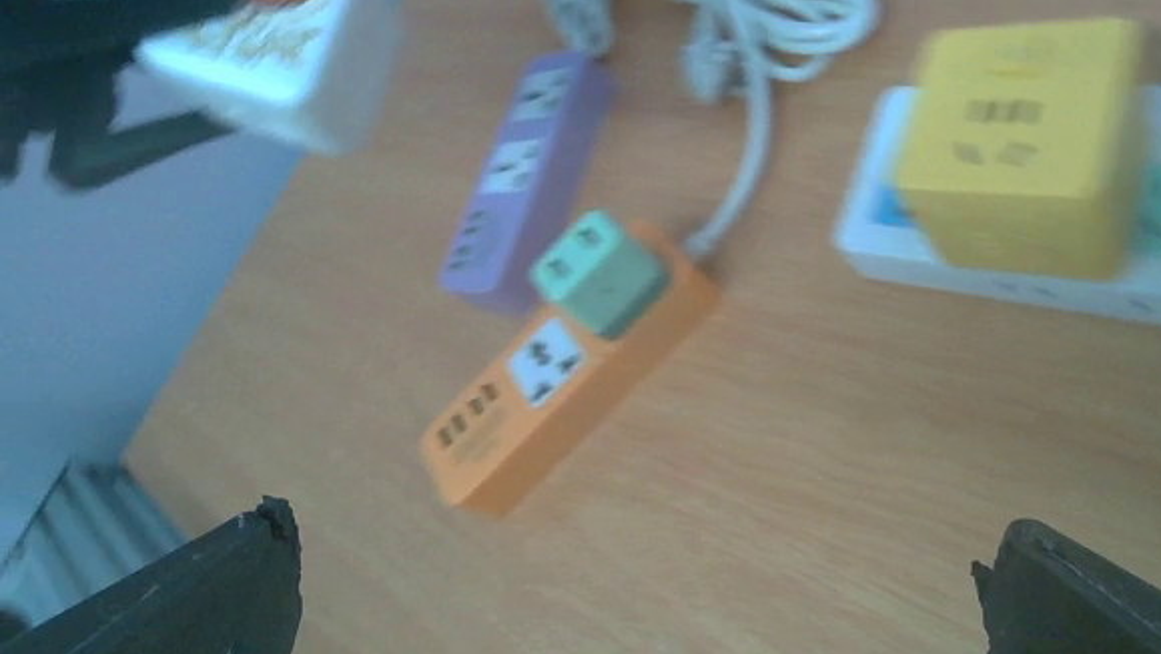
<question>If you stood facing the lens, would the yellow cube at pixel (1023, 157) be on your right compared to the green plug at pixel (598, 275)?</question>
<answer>No</answer>
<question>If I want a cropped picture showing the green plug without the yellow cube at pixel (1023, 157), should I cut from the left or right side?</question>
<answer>Right</answer>
